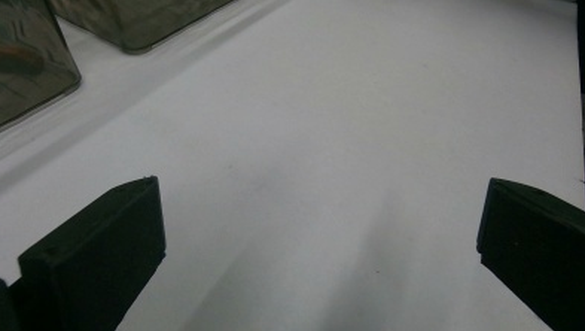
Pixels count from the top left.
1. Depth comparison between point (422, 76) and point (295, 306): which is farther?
Point (422, 76).
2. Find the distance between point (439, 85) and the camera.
Roughly 22.2 centimetres.
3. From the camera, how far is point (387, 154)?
Roughly 17.6 centimetres.
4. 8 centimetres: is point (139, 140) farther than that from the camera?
Yes.
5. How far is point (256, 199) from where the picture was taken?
Roughly 14.8 centimetres.
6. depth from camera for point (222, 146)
Roughly 16.4 centimetres.
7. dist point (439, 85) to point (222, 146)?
Roughly 15.5 centimetres.
